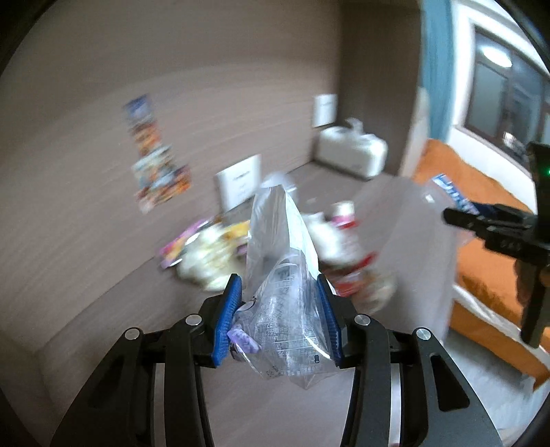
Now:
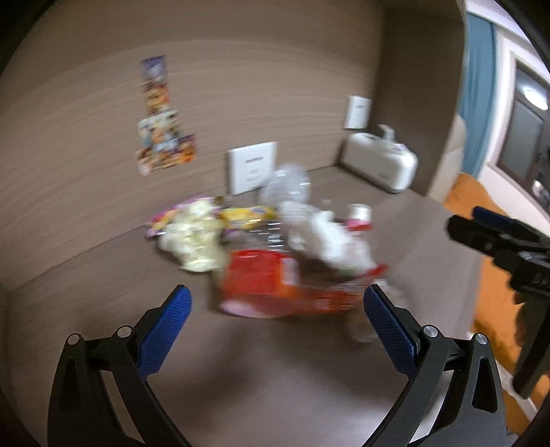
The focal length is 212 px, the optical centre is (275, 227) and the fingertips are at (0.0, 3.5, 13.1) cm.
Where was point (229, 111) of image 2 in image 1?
[214, 136]
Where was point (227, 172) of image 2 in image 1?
[218, 192]
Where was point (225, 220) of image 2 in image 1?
[233, 238]
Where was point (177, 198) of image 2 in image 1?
[179, 226]
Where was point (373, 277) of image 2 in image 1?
[366, 266]
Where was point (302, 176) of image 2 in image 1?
[288, 183]
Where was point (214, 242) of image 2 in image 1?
[230, 261]
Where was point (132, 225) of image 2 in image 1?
[143, 260]
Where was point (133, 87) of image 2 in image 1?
[121, 132]
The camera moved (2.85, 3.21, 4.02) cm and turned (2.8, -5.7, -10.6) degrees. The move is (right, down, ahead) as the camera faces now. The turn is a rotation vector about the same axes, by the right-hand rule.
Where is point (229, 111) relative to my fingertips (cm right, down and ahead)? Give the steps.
In image 1: (214, 136)
Lens distortion: too large to triangulate
Estimated depth ≈ 27.2 cm
Right of the camera ≈ -6.8 cm
Down from the camera ≈ -17.0 cm
From the fingertips = (right, down, depth) − fingertips = (-6.8, -17.0, 27.2) − (0.0, 3.5, 13.1) = (-6.8, -20.5, 14.1) cm
Between the fingers? no
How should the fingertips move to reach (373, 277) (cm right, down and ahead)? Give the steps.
In image 1: (366, 266)
Lens distortion: significant, but it mostly cancels in the depth
With the camera's turn undone = (366, 266) rotated by (-2.8, 5.7, 10.6) degrees = (383, 298)
Shift in y = 298 − 277 = 21 px
Pixels from centre = 298 − 227 = 71 px
Depth = (focal length × move down − pixels from centre × move ahead) / shift = (212 × 3.21 − 71 × 4.02) / 21 = (680.52 − 285.42) / 21 = 395.1 / 21 = 18.8 cm
Right of the camera ≈ 9.6 cm
Down from the camera ≈ 4.9 cm
From the fingertips = (right, down, depth) − fingertips = (9.6, 4.9, 18.8) − (0.0, 3.5, 13.1) = (9.6, 1.4, 5.7) cm
Between the fingers? no
